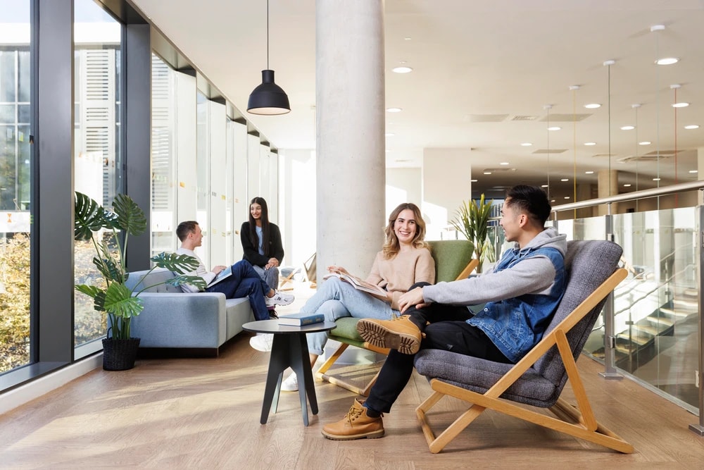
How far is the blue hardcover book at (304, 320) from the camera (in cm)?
321.7
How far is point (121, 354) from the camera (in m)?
4.516
